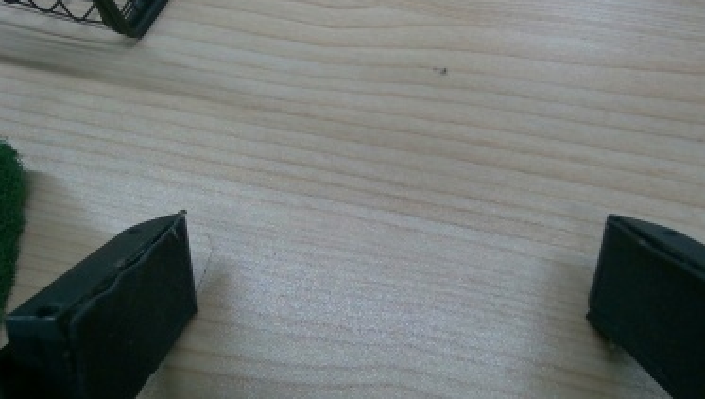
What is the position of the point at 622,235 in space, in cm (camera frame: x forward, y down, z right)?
(7.4, 0.7, 4.9)

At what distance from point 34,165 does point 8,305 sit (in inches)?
1.55

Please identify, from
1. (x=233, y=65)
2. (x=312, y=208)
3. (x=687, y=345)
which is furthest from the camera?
(x=233, y=65)

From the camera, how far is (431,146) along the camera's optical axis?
0.12 m

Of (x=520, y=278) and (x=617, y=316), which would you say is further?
(x=520, y=278)

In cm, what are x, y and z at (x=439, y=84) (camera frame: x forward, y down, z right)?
(12.6, -3.5, 2.7)

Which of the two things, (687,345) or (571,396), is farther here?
(571,396)

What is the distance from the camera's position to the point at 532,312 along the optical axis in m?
0.10

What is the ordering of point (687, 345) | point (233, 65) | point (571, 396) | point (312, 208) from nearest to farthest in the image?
1. point (687, 345)
2. point (571, 396)
3. point (312, 208)
4. point (233, 65)

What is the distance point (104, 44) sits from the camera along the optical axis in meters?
0.14

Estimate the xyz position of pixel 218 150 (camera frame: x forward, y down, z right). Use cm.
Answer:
(11.6, -1.4, -3.8)

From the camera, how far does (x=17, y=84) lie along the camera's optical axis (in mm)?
128

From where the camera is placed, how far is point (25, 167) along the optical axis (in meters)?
0.12

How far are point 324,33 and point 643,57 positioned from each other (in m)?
0.10

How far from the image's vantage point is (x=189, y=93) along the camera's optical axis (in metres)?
0.13

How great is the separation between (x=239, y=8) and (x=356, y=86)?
0.177ft

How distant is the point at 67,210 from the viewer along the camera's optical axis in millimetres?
108

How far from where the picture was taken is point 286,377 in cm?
8.9

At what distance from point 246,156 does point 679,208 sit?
117 millimetres

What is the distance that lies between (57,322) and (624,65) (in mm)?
157

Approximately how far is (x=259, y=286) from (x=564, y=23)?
13.0 cm

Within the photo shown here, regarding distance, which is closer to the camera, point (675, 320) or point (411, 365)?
point (675, 320)

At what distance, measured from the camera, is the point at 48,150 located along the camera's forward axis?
11.7 cm
